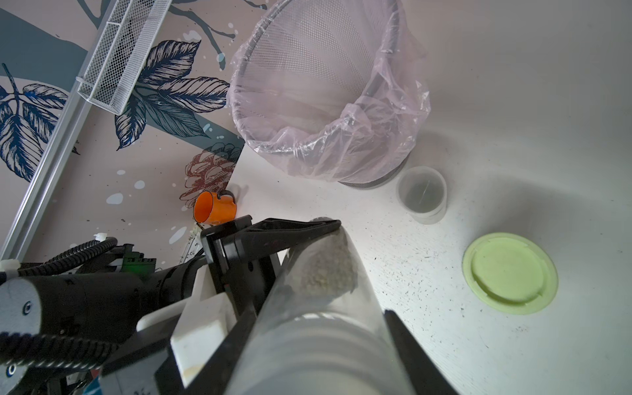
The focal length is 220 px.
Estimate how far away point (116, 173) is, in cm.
55.8
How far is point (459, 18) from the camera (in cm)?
45.9
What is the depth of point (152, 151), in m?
0.601
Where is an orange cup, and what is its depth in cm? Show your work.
Location: (213, 207)
Opposite edges: (194, 205), (236, 212)
Size in pixels = sqrt((236 - 194)^2 + (212 - 205)^2) = 43 px
Physical size: about 11.8 cm
Depth = focal length * physical size / size in pixels = 220 * 11.8 / 43 = 60.4 cm
